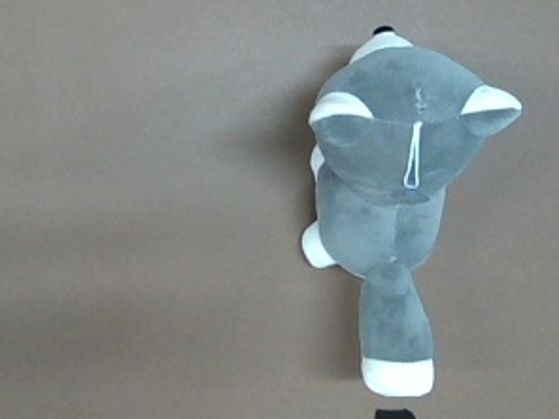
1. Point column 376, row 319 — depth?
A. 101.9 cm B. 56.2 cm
B.
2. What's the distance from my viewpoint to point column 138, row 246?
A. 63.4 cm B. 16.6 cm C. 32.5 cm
A.
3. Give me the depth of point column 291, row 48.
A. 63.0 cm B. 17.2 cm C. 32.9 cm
A.
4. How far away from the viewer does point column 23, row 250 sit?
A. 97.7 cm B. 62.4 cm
B.
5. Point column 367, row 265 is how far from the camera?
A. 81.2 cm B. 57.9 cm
B.
